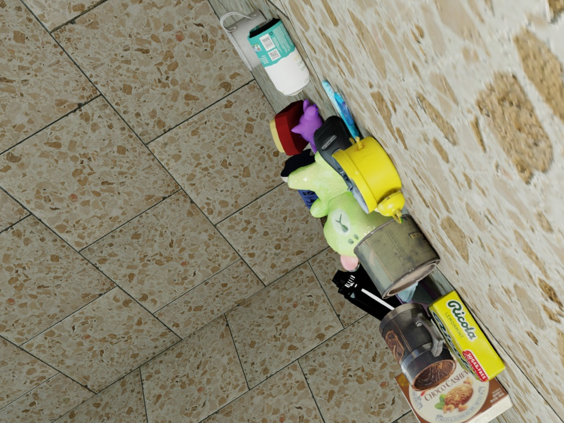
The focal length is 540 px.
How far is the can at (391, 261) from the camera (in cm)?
70.2
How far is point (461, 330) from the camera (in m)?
0.767
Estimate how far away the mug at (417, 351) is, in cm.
80.6
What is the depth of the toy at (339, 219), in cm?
86.3
